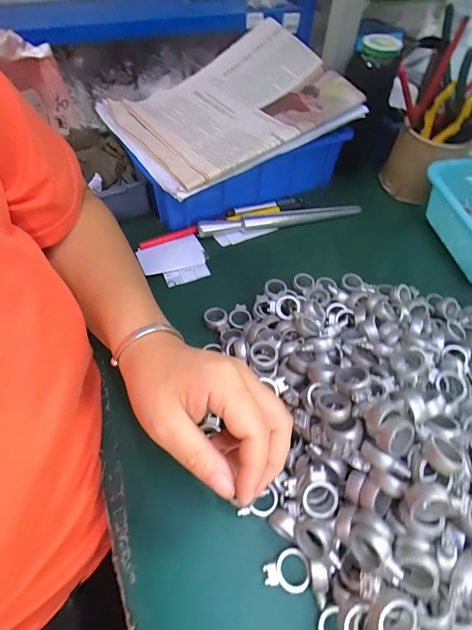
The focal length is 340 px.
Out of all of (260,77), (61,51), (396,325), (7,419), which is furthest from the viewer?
(61,51)

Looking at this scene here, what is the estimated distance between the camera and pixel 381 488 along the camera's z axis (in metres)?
0.233

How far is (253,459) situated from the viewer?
0.616 ft

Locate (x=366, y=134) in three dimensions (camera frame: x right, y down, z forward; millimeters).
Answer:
(188, -260, 491)

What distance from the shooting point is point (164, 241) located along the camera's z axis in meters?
0.451

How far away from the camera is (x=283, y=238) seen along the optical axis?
48.2 cm

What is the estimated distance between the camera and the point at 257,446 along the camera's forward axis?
18.6 cm

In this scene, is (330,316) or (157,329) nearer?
(157,329)

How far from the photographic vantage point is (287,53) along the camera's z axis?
20.49 inches

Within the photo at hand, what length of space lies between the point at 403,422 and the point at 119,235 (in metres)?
0.278

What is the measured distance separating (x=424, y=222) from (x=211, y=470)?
47.0cm

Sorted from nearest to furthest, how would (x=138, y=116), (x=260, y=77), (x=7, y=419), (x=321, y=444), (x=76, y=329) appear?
(x=7, y=419) → (x=76, y=329) → (x=321, y=444) → (x=138, y=116) → (x=260, y=77)

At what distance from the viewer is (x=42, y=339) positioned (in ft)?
0.689

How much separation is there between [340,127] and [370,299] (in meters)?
0.251

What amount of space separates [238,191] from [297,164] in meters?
0.090

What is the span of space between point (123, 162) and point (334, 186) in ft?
1.057

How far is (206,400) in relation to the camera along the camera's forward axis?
7.66 inches

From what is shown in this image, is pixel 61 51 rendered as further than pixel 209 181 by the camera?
Yes

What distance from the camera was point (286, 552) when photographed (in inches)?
10.06

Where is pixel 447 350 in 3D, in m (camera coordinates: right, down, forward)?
(0.214, 0.036, 0.346)

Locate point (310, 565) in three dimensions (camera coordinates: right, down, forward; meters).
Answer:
(0.054, 0.180, 0.245)

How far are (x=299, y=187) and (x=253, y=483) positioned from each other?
0.443 metres

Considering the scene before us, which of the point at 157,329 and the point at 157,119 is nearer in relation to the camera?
the point at 157,329
